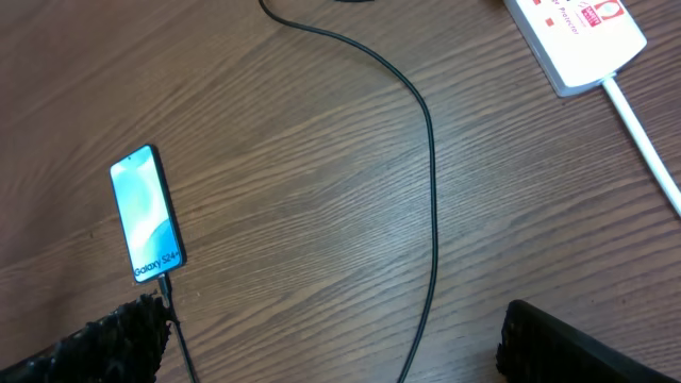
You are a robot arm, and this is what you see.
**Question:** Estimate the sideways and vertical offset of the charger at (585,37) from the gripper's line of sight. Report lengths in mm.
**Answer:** 193 right, 69 up

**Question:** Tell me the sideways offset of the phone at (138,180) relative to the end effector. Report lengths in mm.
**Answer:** 247 left

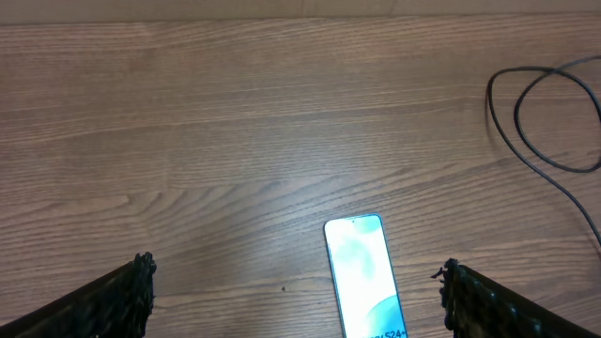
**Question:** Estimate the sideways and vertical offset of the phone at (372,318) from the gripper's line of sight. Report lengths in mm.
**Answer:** 85 right, 247 down

